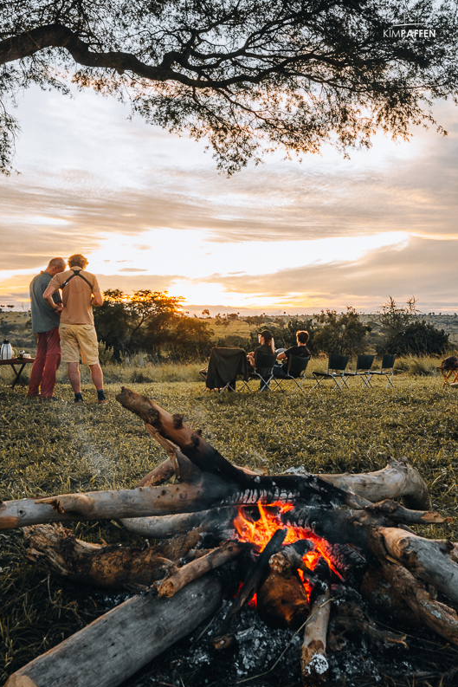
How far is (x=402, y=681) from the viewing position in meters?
1.72

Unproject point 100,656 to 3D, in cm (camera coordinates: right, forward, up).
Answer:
(-44, 166, -106)

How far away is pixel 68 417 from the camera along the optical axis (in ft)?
19.4

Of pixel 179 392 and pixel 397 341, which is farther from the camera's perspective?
pixel 397 341

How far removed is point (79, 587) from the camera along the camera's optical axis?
7.56 ft

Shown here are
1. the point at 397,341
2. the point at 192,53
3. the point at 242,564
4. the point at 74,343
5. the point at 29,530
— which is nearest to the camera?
the point at 242,564

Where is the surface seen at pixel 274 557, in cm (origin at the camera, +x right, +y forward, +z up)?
(18, 192, -84)

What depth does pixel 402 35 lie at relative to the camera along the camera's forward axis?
24.9 ft

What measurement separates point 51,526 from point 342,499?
4.72ft

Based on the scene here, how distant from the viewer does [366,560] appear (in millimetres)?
2074

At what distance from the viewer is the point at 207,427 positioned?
5707 mm

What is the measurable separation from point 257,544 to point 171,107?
854 cm

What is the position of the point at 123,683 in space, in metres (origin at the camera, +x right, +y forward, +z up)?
(-0.38, 1.74, -1.21)

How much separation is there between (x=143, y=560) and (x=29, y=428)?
3539 millimetres

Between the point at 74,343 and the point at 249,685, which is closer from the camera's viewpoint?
the point at 249,685

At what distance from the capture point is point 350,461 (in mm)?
4202

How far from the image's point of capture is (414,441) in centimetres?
495

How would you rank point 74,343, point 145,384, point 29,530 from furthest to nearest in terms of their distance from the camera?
point 145,384 > point 74,343 > point 29,530

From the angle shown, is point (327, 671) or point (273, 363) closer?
point (327, 671)

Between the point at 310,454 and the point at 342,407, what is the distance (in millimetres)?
2700

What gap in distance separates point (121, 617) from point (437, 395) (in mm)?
7373

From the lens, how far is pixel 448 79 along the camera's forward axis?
7878 mm

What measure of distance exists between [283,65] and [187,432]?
7895mm
